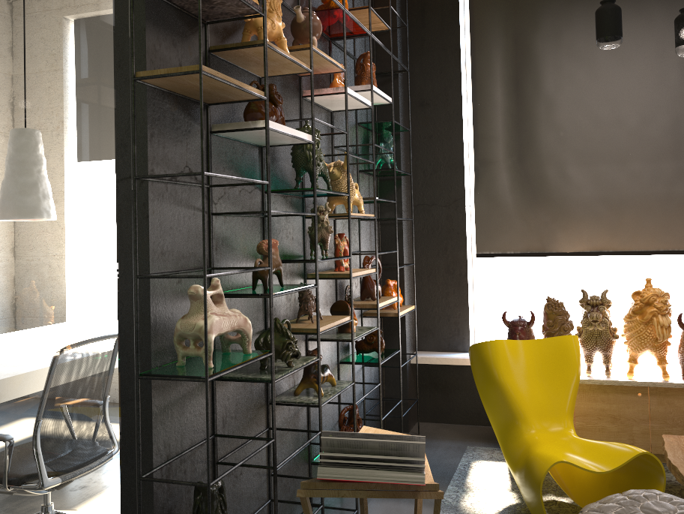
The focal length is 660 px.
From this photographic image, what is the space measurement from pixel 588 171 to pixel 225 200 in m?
3.10

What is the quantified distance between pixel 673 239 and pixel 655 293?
2.62 feet

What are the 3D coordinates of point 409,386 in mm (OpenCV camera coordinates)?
(517, 982, 5135)

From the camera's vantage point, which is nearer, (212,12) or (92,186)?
(92,186)

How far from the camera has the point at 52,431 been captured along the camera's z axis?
6.59ft

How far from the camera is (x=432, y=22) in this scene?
5189 millimetres

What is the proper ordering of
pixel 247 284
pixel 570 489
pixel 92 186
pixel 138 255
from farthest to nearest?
pixel 570 489 → pixel 247 284 → pixel 138 255 → pixel 92 186

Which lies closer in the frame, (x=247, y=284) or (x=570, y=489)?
(x=247, y=284)

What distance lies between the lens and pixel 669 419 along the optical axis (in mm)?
4200

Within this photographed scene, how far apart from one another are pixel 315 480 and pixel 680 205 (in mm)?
3508

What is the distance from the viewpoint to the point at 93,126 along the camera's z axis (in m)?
2.16

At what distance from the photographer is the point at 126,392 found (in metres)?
2.33

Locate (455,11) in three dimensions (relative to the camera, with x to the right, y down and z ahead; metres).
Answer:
(0.90, -1.94, 5.13)

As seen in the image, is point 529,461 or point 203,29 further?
point 529,461

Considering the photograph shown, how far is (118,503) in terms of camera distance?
7.54 ft

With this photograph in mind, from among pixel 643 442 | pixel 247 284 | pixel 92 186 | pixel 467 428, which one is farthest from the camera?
pixel 467 428

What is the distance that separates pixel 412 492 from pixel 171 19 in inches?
77.7

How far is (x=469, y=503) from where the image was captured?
3747 mm

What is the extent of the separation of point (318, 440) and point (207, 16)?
7.78 ft

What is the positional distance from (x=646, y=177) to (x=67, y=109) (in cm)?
406

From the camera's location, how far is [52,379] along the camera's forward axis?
6.58ft

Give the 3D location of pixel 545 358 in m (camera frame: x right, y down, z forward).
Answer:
(1.17, 0.58, 3.83)

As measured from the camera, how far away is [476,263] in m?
5.44
